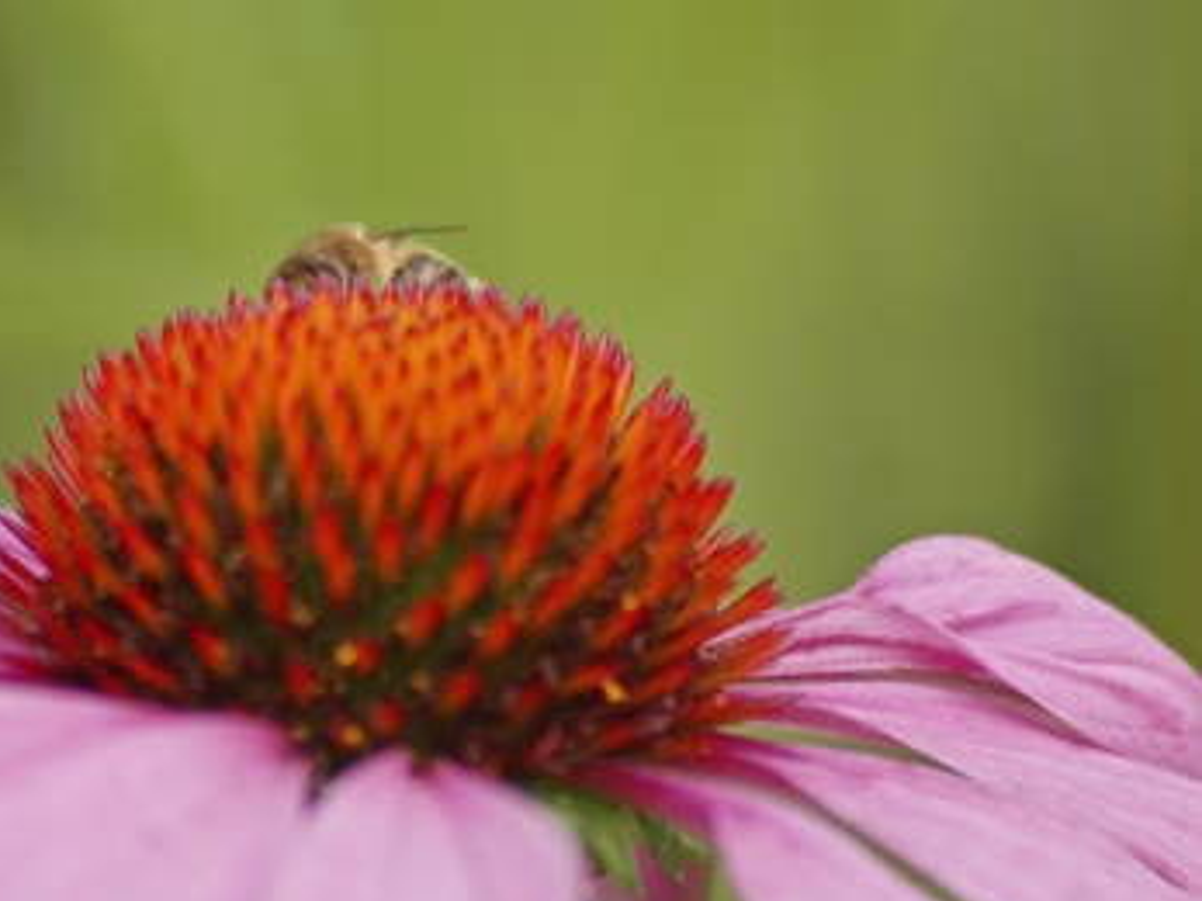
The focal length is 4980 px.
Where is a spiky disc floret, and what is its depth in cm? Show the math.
Location: (386, 535)
Edge pixels: (12, 479), (774, 590)
Apparent span = √((774 - 12)² + (590 - 479)²) = 770 px
Physical span ≈ 3.2 cm
Depth = focal length × physical span / apparent span = 4980 × 3.2 / 770 = 20.7 cm
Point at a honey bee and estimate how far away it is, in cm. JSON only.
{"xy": [372, 258], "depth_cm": 23.5}
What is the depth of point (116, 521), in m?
0.21
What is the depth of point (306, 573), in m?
0.21
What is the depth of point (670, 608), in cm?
21.4
